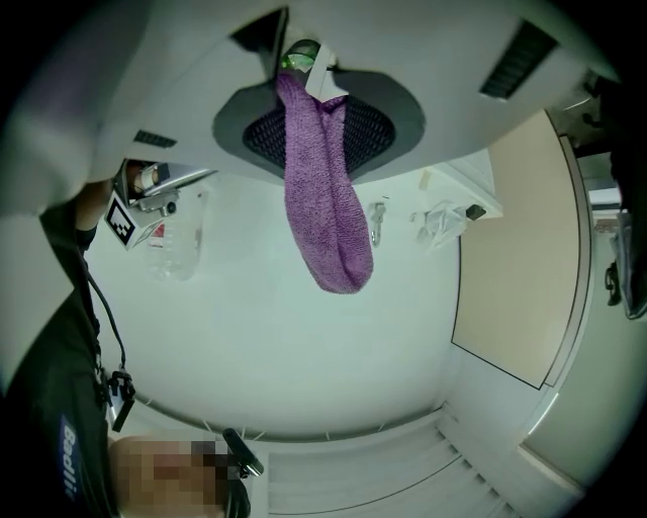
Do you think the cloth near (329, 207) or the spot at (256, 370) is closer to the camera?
The cloth near (329, 207).
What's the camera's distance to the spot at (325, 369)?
90.3 centimetres.
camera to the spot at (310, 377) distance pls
89.0 centimetres.
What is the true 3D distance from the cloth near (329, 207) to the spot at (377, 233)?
80.7 centimetres.
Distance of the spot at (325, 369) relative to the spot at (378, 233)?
94.7 centimetres.
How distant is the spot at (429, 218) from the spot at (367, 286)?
57.8 centimetres.
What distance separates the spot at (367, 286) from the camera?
91.7 centimetres.
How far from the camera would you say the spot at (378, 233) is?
81.8 centimetres.
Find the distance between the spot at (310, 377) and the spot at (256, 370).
36.9 centimetres.
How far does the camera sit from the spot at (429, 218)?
81.0 centimetres.
